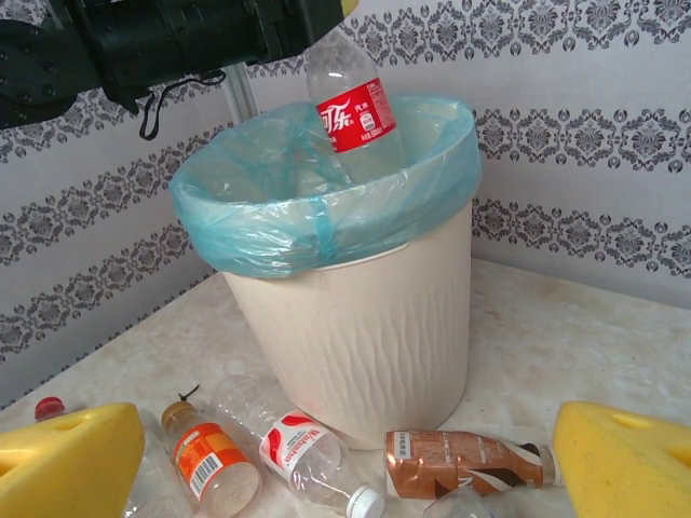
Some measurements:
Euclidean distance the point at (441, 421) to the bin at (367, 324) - 185 mm
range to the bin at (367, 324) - 337 mm
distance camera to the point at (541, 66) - 500 mm
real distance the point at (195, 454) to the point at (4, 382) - 466 mm
